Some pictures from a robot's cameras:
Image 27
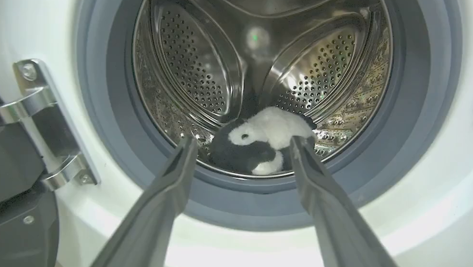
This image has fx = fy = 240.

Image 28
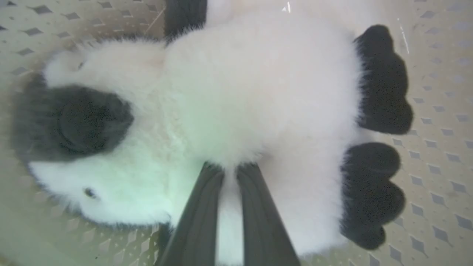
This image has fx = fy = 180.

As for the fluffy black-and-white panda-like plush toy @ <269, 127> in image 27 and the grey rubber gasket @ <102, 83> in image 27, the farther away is the fluffy black-and-white panda-like plush toy.
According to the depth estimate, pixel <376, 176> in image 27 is 24.3 cm from the camera.
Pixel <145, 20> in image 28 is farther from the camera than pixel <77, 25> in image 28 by 3.8 cm.
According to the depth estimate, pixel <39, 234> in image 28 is 9.8 cm from the camera.
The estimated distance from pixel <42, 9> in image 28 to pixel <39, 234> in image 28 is 12.7 cm.
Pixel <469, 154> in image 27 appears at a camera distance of 21.9 cm.
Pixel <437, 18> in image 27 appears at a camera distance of 16.1 cm.
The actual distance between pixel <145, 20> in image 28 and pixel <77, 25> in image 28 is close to 5.2 cm.
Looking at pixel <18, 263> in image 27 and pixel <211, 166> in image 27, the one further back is pixel <211, 166> in image 27.
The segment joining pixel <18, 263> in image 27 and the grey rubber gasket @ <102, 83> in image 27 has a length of 19.1 cm.
